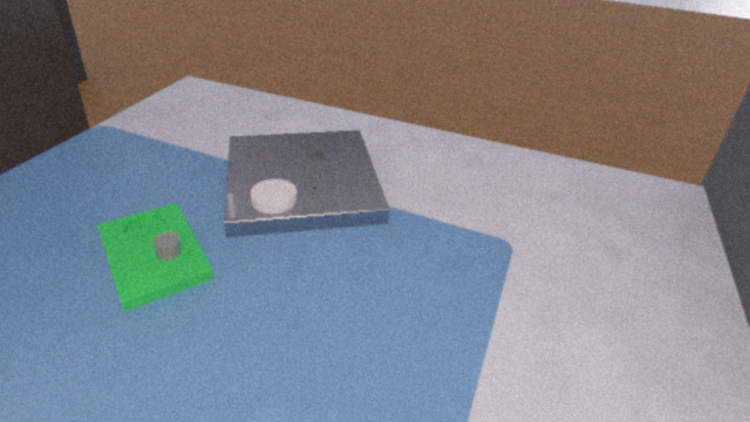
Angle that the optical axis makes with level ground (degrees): 37
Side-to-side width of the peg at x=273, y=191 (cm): 5
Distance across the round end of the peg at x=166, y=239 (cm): 2
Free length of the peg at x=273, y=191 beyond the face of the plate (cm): 1
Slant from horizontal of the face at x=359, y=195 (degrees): 0
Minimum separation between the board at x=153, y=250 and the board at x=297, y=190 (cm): 3
